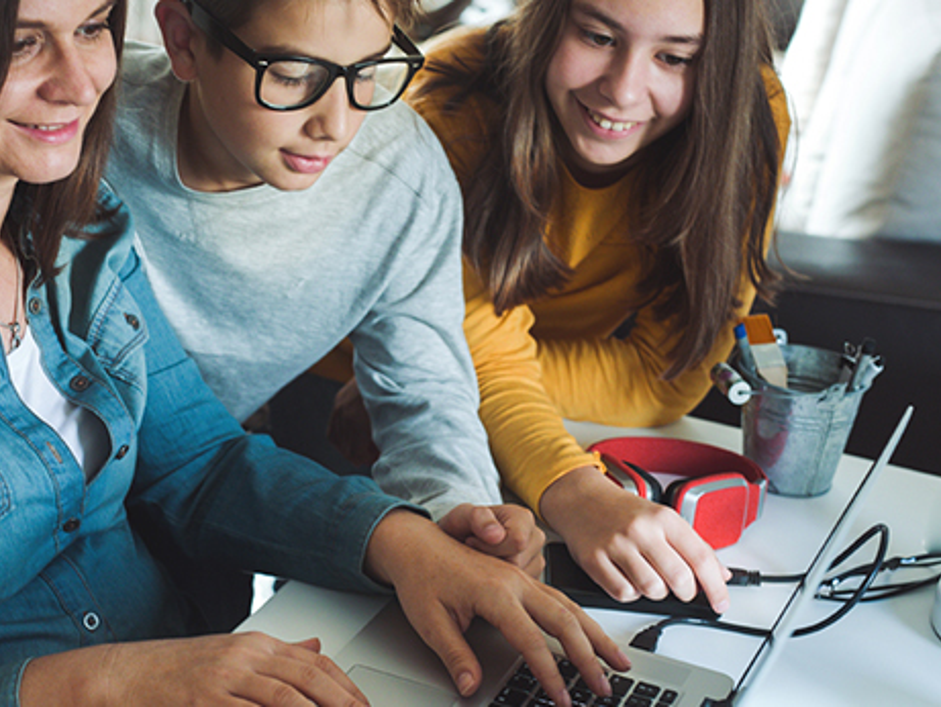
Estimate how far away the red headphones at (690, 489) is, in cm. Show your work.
Endpoints: (595, 442), (740, 539)
True span ≈ 15.5 cm
Span in pixels = √((740 - 595)² + (539 - 442)²) = 174 px
Focal length ≈ 1190 px
Depth = focal length · true span / span in pixels = 1190 · 15.5 / 174 = 106.0 cm
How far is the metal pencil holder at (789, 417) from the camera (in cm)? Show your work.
Endpoints: (714, 369), (884, 369)
True span ≈ 15.7 cm
Span in pixels = 884 - 714 = 170 px
Depth = focal length · true span / span in pixels = 1190 · 15.7 / 170 = 109.9 cm
